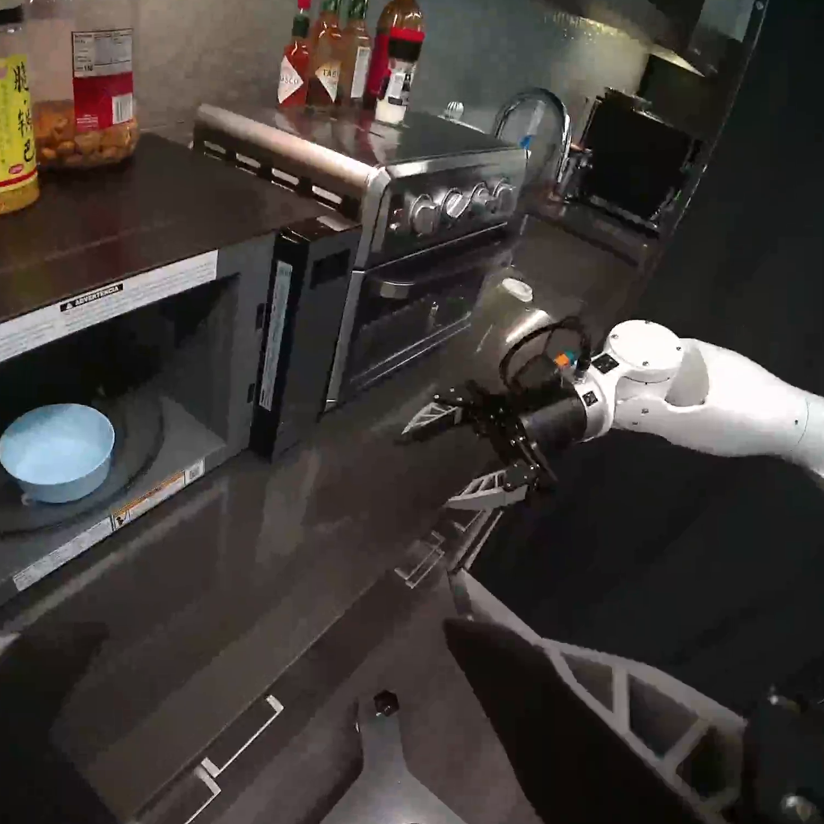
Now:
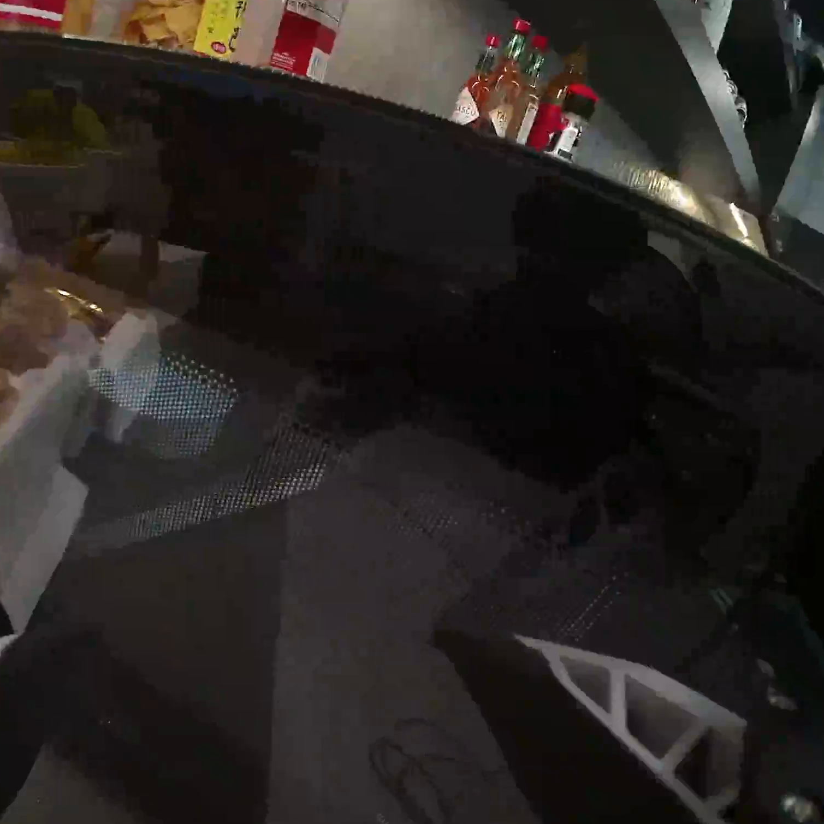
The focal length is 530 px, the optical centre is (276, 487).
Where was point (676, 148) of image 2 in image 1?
[571, 2]
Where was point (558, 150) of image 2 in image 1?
[388, 99]
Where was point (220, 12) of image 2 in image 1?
[6, 143]
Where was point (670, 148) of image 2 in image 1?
[567, 2]
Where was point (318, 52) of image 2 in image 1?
[118, 98]
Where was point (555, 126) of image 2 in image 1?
[385, 71]
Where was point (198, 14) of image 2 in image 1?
out of view
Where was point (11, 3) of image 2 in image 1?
out of view
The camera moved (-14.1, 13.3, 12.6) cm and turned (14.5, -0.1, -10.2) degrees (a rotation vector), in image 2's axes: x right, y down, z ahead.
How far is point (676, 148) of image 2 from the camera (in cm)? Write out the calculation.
In image 1: (571, 2)
Lens distortion: too large to triangulate
Depth by eye ≈ 117.0 cm
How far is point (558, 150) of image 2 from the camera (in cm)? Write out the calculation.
In image 1: (388, 99)
Lens distortion: too large to triangulate
Depth by eye ≈ 61.2 cm
